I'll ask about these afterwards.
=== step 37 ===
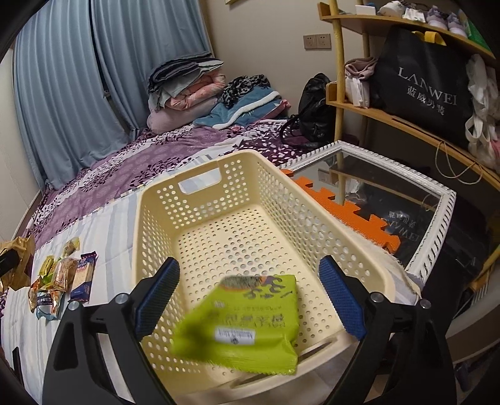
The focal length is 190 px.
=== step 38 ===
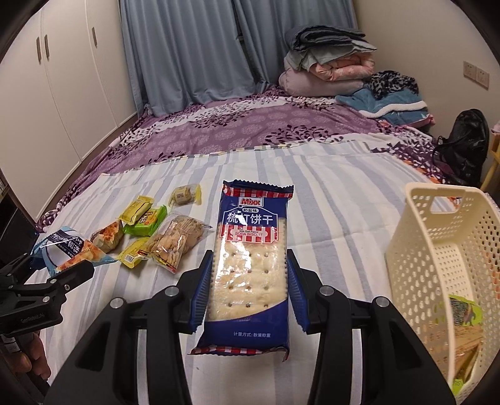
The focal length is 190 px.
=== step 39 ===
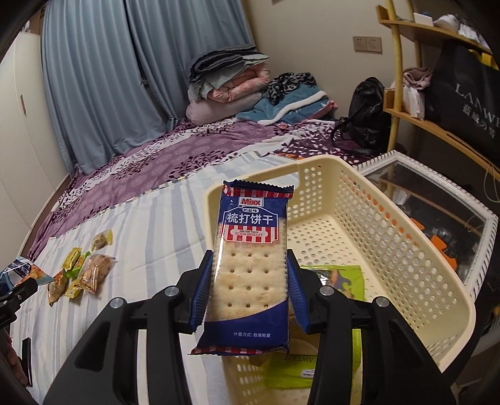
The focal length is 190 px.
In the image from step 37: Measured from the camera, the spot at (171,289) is 9.7 centimeters away.
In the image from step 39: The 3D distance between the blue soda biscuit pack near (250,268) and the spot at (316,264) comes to 16.6 centimeters.
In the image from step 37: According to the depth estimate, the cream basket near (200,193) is 30.2 centimeters from the camera.
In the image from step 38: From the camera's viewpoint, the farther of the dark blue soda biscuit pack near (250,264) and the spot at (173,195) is the spot at (173,195).
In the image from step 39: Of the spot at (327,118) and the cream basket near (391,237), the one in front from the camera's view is the cream basket near (391,237).
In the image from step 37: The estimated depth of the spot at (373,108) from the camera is 46.5 centimeters.
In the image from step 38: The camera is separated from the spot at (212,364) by 14.7 centimeters.
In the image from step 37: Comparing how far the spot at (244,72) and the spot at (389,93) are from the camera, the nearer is the spot at (389,93).
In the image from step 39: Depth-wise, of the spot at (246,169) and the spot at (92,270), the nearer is the spot at (92,270).
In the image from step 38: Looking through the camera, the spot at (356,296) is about 17.8 centimeters away.
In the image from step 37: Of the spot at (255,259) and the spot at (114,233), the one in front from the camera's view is the spot at (255,259).
